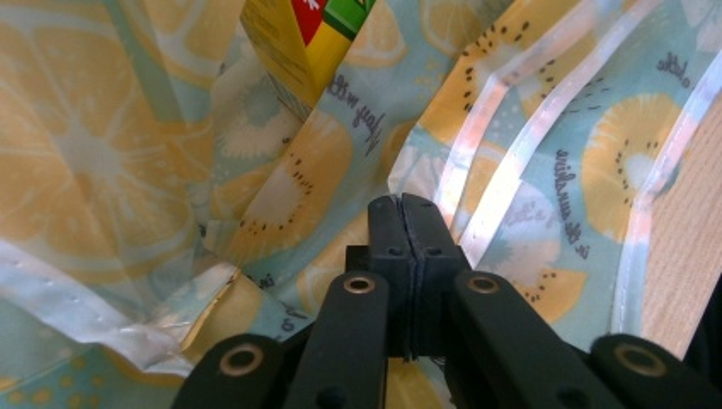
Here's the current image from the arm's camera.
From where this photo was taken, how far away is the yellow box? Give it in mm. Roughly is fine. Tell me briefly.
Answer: That's 95 mm.
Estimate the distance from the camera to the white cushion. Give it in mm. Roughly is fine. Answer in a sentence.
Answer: I can't tell, because I don't see any white cushion.
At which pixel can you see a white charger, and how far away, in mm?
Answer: I can't answer that: there isn't a white charger in the photo.
